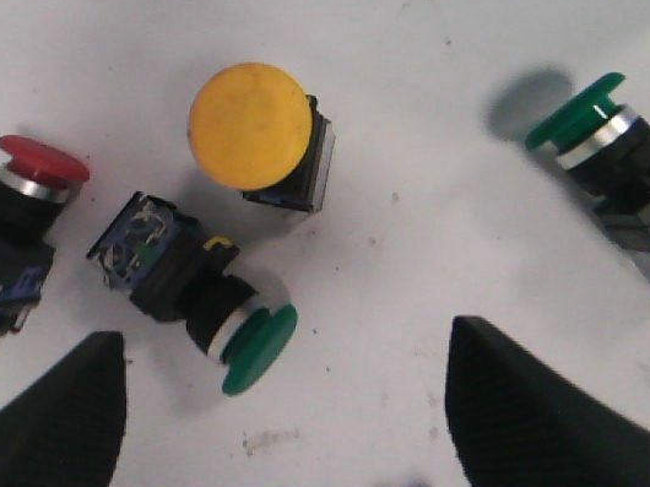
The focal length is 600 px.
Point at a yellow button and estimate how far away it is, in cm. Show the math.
Location: (249, 119)
Edge pixels: (205, 170), (294, 81)
Size in the image = sqrt((294 - 205)^2 + (170 - 81)^2) = 126 px
True size: about 3.8 cm
Depth = focal length * true size / size in the image = 600 * 3.8 / 126 = 18.1 cm
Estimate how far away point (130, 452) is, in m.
0.243
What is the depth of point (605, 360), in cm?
22.4
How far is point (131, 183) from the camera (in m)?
0.259
